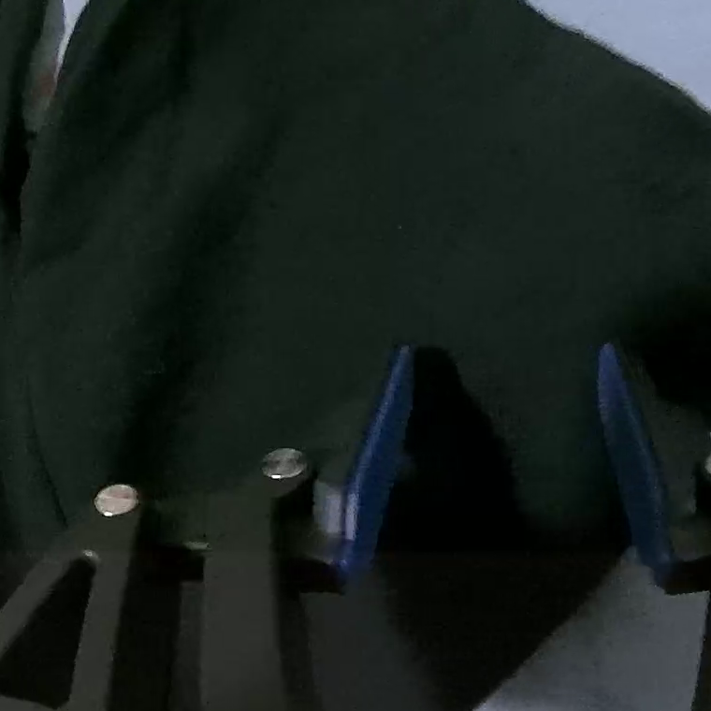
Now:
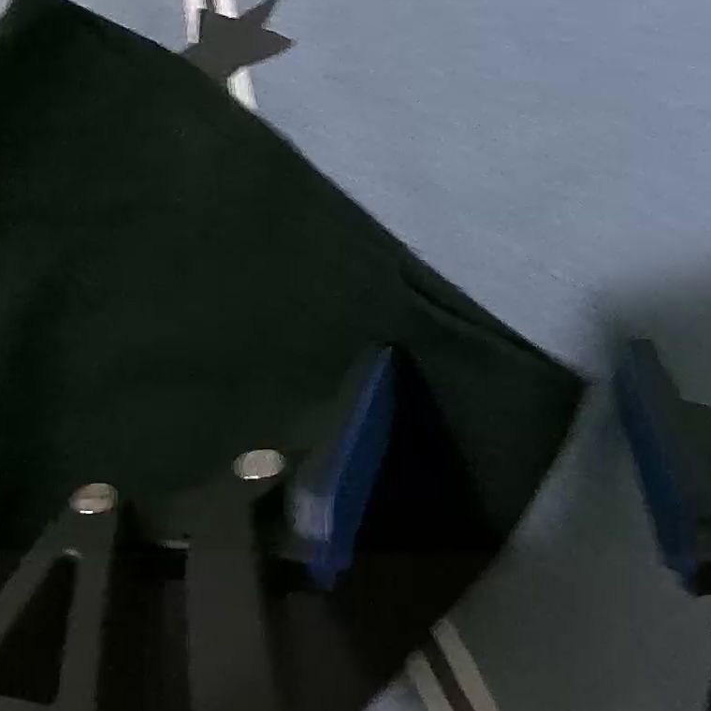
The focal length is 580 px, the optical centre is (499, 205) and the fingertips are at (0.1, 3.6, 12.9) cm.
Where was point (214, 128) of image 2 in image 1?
out of view
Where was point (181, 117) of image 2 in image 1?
out of view
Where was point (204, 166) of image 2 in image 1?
[433, 29]
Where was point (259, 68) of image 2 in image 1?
out of view
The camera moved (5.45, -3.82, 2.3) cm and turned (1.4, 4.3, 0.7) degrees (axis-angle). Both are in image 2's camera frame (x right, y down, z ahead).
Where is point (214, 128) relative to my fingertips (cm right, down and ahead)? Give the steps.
Match in image 1: out of view, so can't triangulate
Depth by eye ≈ 14.4 cm
Right of the camera ≈ -7.8 cm
Down from the camera ≈ -2.1 cm
From the fingertips = (right, down, depth) - fingertips = (-7.8, -2.1, 14.4) - (0.1, 3.6, 12.9) = (-7.9, -5.7, 1.5) cm
Between the fingers? no
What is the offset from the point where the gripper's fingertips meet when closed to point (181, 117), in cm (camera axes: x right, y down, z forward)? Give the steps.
Match in image 1: out of view, so can't triangulate
Depth by eye ≈ 14.5 cm
Right of the camera ≈ -9.0 cm
Down from the camera ≈ -2.5 cm
From the fingertips = (right, down, depth) - fingertips = (-9.0, -2.5, 14.5) - (0.1, 3.6, 12.9) = (-9.1, -6.1, 1.6) cm
Between the fingers? no
